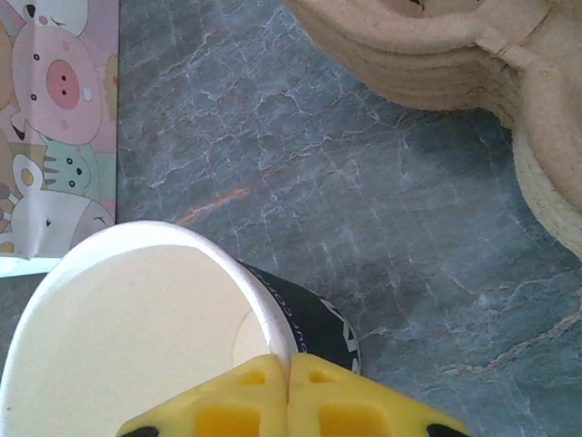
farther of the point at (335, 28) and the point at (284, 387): point at (335, 28)
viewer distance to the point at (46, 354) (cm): 12.7
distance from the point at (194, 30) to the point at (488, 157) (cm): 18.1
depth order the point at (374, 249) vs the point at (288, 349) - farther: point at (374, 249)
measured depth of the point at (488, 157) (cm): 17.6
